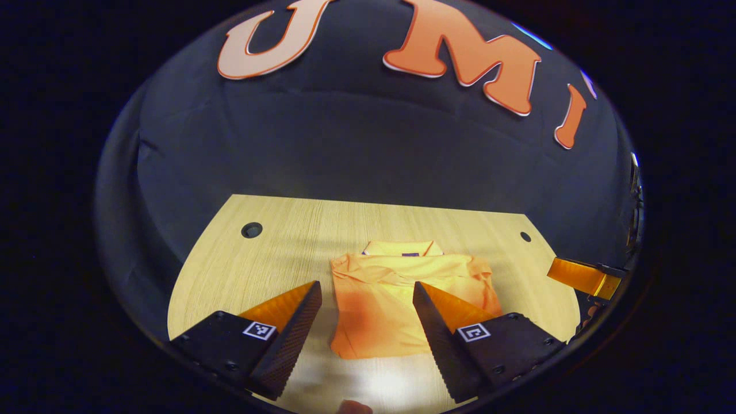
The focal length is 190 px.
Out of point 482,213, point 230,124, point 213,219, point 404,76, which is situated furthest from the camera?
point 482,213

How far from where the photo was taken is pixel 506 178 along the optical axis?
437mm

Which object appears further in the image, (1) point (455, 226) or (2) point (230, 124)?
(1) point (455, 226)

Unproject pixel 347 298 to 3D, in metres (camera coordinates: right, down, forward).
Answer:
(-0.032, 0.162, 0.265)

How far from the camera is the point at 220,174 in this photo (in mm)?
399

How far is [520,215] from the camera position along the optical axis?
55.3 cm

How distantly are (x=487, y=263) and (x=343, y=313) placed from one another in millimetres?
349

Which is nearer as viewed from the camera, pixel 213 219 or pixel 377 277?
pixel 377 277

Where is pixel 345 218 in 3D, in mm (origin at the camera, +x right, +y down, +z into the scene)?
(-53, 22, 447)

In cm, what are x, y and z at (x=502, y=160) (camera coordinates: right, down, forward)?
(37.3, -15.8, 39.3)

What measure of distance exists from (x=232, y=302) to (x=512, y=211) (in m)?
0.873

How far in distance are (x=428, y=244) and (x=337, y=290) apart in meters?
0.228

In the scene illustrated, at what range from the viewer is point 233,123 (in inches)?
12.13

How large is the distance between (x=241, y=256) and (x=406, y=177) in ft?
1.419

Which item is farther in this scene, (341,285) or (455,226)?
(455,226)

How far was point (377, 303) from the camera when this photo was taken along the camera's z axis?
26.4 cm

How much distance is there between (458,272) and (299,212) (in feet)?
1.318

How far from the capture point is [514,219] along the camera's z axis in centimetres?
52.5

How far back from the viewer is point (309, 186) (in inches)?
18.03

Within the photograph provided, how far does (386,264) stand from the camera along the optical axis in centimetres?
33.6

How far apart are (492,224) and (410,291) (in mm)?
398

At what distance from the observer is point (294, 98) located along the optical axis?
292 mm

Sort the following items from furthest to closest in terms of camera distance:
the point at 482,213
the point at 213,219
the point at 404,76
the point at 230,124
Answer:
1. the point at 482,213
2. the point at 213,219
3. the point at 230,124
4. the point at 404,76
